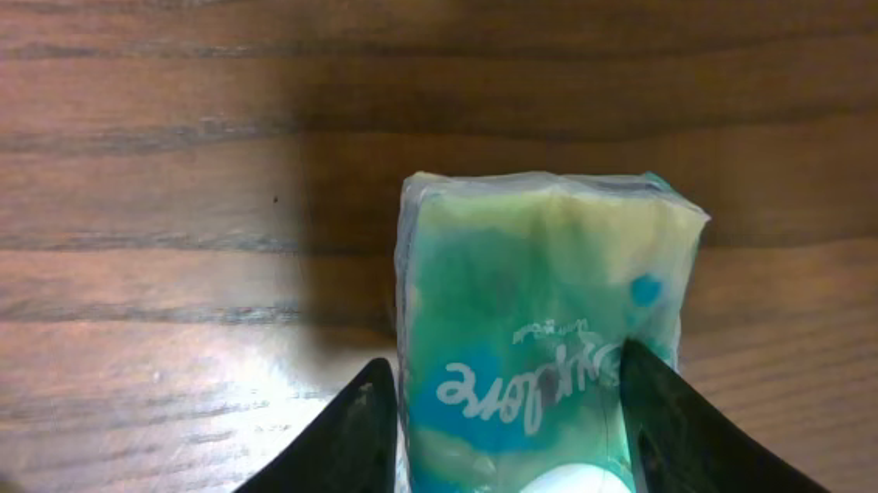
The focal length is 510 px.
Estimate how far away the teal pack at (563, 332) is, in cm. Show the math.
True size ≈ 5.2 cm
Opposite edges: (397, 332), (678, 332)
Apparent size = 678 - 397 = 281 px
Distance from the camera = focal length * true size / apparent size = 510 * 5.2 / 281 = 9.4 cm
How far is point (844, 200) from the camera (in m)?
0.121
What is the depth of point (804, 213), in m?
0.119
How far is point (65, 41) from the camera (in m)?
0.087
